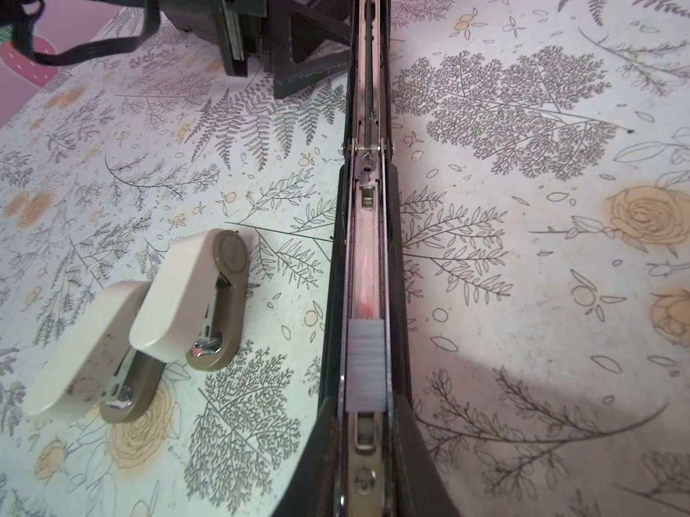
How long is the white stapler @ <190, 317> from one end to the other?
6.5 centimetres
